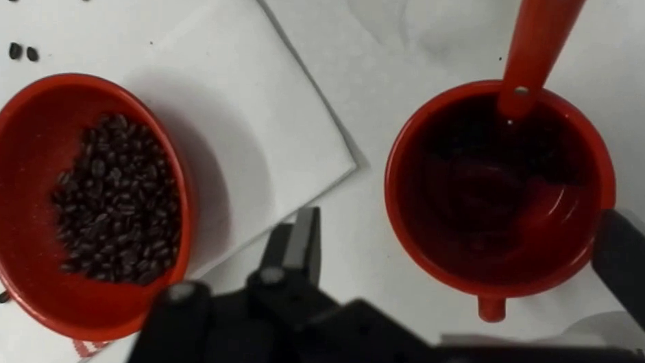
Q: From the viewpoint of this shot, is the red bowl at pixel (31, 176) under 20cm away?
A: no
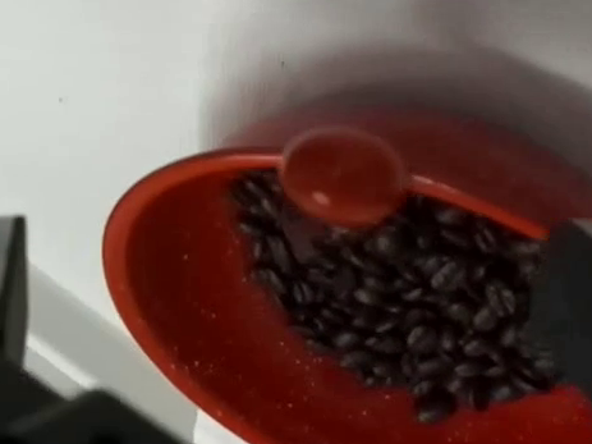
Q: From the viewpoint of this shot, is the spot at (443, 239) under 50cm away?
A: yes
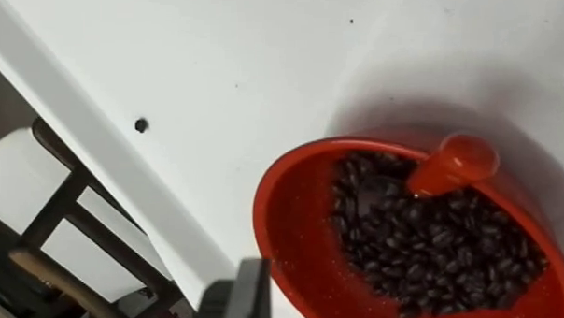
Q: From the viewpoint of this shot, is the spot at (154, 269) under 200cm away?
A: yes
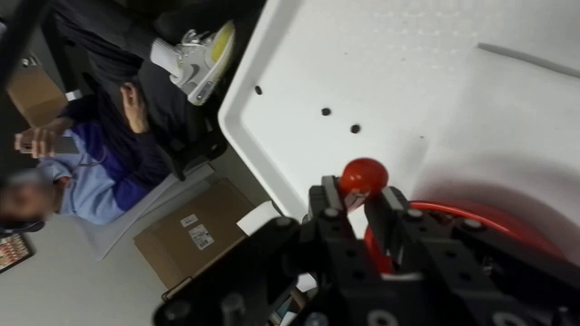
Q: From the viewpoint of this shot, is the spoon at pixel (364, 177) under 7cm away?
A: no
